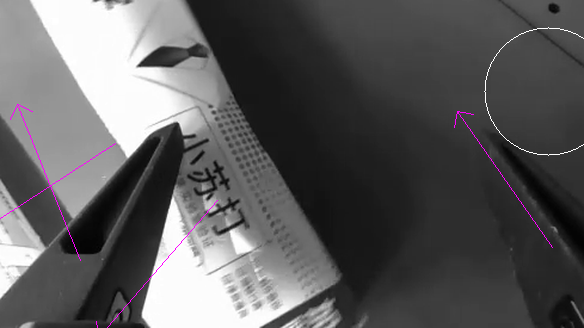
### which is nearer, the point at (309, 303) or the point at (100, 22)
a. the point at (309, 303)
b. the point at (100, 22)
a.

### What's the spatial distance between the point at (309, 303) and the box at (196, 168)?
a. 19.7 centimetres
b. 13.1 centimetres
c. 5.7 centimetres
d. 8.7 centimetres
c.

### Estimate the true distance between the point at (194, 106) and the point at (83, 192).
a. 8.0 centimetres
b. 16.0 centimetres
a.

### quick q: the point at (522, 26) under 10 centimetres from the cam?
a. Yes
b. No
b.

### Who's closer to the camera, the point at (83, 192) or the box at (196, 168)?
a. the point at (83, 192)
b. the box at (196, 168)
b.

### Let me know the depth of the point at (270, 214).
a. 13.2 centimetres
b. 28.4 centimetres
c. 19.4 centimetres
a.

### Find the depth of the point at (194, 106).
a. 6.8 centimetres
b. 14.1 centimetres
b.

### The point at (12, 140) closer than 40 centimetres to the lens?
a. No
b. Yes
b.

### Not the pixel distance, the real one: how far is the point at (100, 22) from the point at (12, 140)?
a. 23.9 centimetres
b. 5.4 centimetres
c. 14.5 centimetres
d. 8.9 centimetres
d.

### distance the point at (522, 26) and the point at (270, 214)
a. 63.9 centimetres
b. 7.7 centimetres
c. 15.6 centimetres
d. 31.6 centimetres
c.

